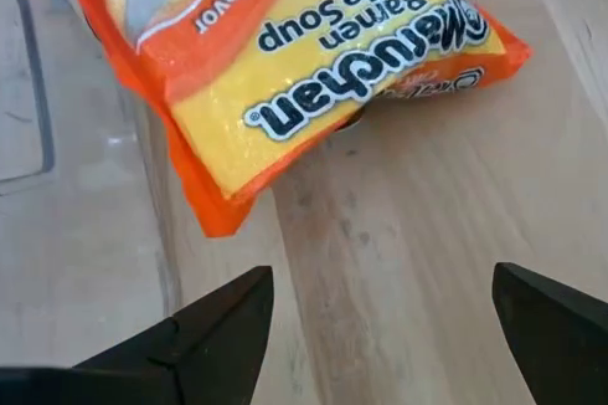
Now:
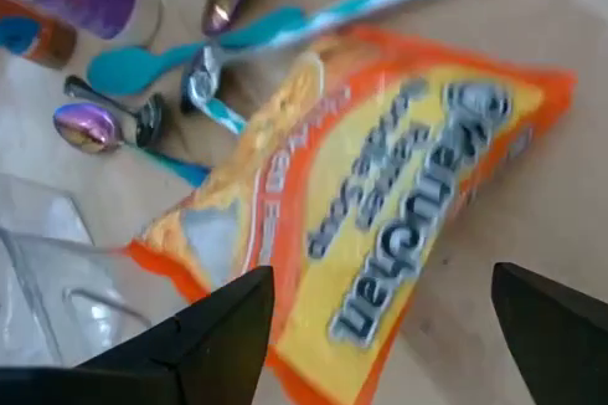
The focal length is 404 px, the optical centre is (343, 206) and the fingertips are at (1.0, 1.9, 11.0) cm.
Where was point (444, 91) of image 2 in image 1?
out of view
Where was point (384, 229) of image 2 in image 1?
[347, 54]
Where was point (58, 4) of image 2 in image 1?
out of view
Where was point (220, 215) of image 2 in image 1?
out of view
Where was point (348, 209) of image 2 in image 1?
[319, 23]
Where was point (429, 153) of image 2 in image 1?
[419, 17]
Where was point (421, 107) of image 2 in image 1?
out of view
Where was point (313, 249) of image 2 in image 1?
[265, 39]
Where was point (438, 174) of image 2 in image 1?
[417, 37]
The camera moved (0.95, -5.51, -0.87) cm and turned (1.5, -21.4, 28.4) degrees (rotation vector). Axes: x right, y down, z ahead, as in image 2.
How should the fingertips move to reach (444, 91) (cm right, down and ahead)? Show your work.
In image 1: out of view, so can't triangulate
Depth by eye ≈ 13.0 cm
Right of the camera = (x - centre x) · depth / focal length = (444 - 343) · 13.0 / 404 = 3.2 cm
Down from the camera = (y - centre y) · depth / focal length = (91 - 206) · 13.0 / 404 = -3.7 cm
Offset = (right, down, depth) - fingertips = (3.2, -3.7, 13.0) - (1.0, 1.9, 11.0) = (2.2, -5.6, 2.0) cm
Between the fingers? no
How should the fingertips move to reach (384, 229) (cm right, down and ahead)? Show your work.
In image 1: (347, 54)
Lens distortion: small
Corrected for the turn = (347, 54) rotated by (-1.5, 21.4, -28.4) degrees = (423, 39)
Parallax in y = 39 - 229 = -190 px
Pixels from centre = 39 - 206 = -167 px
Depth = (focal length · move down - pixels from centre · move ahead) / parallax = (404 · (-5.51) - (-167) · (-0.87)) / (-190) = (-2226.04 - 145.29) / (-190) = -2371.33 / (-190) = 12.5 cm
Right of the camera = (x - centre x) · depth / focal length = (384 - 343) · 12.5 / 404 = 1.3 cm
Down from the camera = (y - centre y) · depth / focal length = (229 - 206) · 12.5 / 404 = 0.7 cm
Offset = (right, down, depth) - fingertips = (1.3, 0.7, 12.5) - (1.0, 1.9, 11.0) = (0.3, -1.2, 1.5) cm
Between the fingers? no
